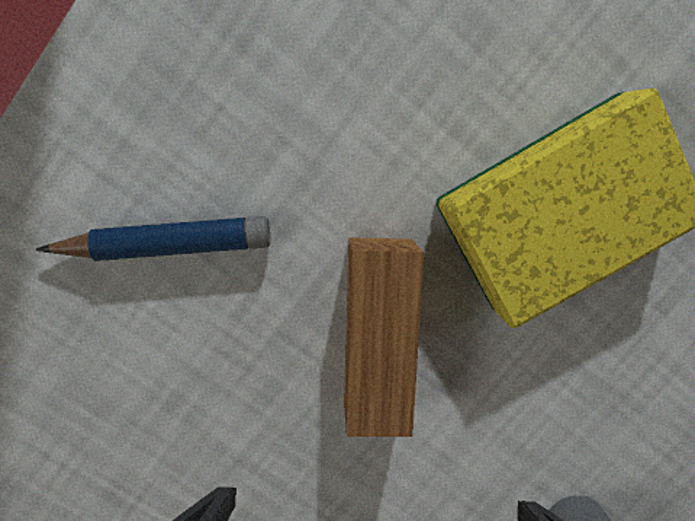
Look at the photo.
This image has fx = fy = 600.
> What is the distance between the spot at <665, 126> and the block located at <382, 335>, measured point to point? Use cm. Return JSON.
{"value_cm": 12.8}
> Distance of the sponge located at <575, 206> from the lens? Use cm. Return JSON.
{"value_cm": 22.2}
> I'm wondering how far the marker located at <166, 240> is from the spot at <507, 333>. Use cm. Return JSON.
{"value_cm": 14.8}
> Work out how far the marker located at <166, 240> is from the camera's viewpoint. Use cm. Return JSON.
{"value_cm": 23.3}
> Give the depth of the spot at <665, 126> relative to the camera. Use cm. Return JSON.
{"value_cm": 21.7}
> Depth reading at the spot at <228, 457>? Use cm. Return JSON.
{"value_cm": 26.7}
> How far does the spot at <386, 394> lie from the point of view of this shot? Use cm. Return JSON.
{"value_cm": 23.1}
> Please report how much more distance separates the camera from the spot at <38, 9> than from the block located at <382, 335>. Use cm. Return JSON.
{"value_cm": 80.3}
